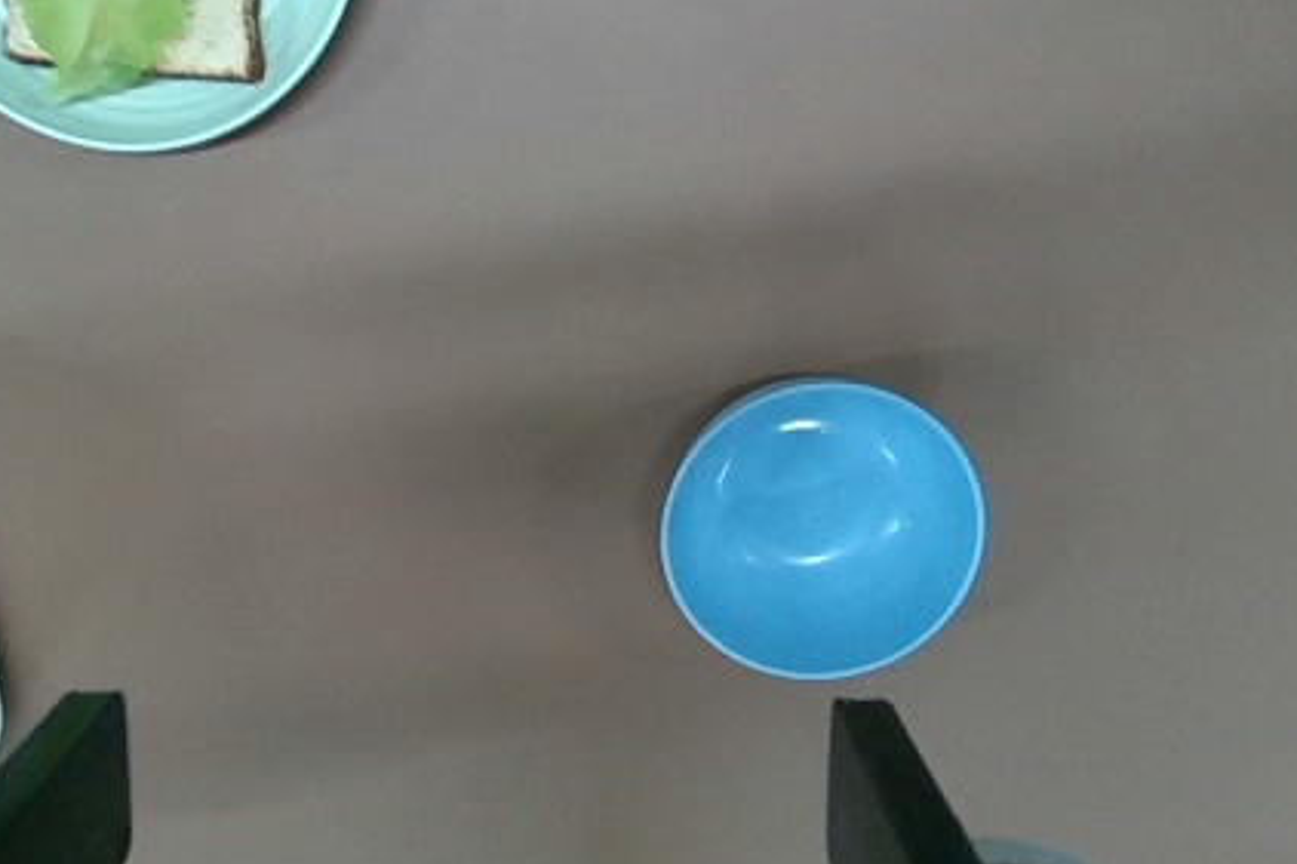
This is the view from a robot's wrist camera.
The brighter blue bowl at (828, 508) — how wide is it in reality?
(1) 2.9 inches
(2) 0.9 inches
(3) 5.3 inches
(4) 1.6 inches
3
